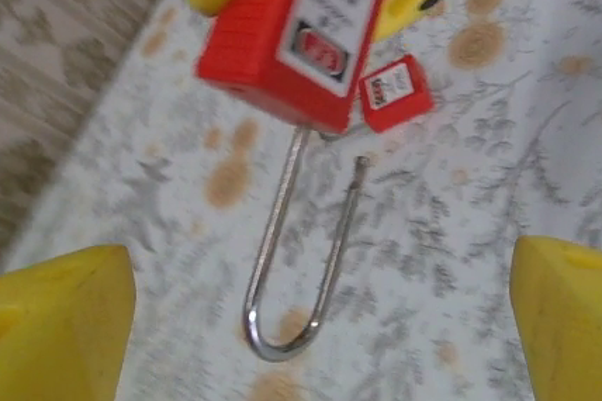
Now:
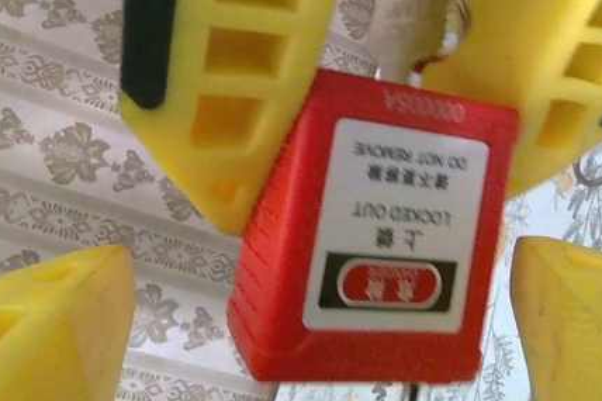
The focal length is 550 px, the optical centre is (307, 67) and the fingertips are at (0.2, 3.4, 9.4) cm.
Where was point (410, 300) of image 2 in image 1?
[326, 67]
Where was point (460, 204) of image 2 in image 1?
[358, 20]
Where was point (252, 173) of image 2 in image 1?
out of view
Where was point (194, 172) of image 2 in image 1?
out of view
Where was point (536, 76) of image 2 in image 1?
out of view
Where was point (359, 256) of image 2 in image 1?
[310, 27]
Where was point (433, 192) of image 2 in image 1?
[349, 6]
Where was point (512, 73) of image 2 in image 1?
out of view
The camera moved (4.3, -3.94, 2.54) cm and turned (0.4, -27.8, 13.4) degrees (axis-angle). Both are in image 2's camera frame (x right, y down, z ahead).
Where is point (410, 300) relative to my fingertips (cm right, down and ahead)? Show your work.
In image 1: (326, 67)
Lens distortion: small
With the camera's turn undone = (326, 67) rotated by (-0.4, 27.8, -13.4) degrees = (619, 31)
Shift in y = 31 - 300 = -269 px
Pixels from centre = 31 - 67 = -36 px
Depth = (focal length * move down - pixels from centre * move ahead) / shift = (550 * (-3.94) - (-36) * 2.54) / (-269) = (-2167 - (-91.44)) / (-269) = -2075.56 / (-269) = 7.7 cm
Right of the camera = (x - centre x) * depth / focal length = (410 - 307) * 7.7 / 550 = 1.4 cm
Down from the camera = (y - centre y) * depth / focal length = (300 - 67) * 7.7 / 550 = 3.3 cm
Offset = (right, down, depth) - fingertips = (1.4, 3.3, 7.7) - (0.2, 3.4, 9.4) = (1.2, -0.1, -1.7) cm
Would closing now pinch that exact spot? yes
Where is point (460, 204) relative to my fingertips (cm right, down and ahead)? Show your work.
In image 1: (358, 20)
Lens distortion: small
With the camera's turn undone = (358, 20) rotated by (-0.4, 27.8, -13.4) degrees = (647, -32)
Shift in y = -32 - 204 = -236 px
Pixels from centre = -32 - 67 = -99 px
Depth = (focal length * move down - pixels from centre * move ahead) / shift = (550 * (-3.94) - (-99) * 2.54) / (-236) = (-2167 - (-251.46)) / (-236) = -1915.54 / (-236) = 8.1 cm
Right of the camera = (x - centre x) * depth / focal length = (460 - 307) * 8.1 / 550 = 2.3 cm
Down from the camera = (y - centre y) * depth / focal length = (204 - 67) * 8.1 / 550 = 2.0 cm
Offset = (right, down, depth) - fingertips = (2.3, 2.0, 8.1) - (0.2, 3.4, 9.4) = (2.1, -1.4, -1.3) cm
Would closing now pinch that exact spot? maybe
